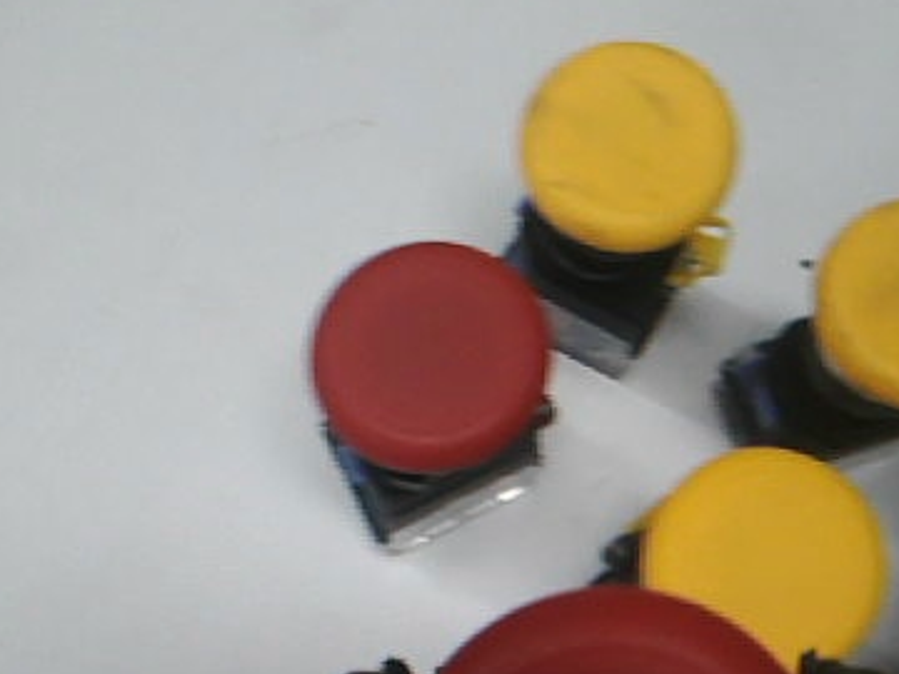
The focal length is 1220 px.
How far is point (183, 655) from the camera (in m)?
0.248
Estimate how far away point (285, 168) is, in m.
0.277
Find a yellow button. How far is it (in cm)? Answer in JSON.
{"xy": [630, 133], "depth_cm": 20.7}
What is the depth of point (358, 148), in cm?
28.1
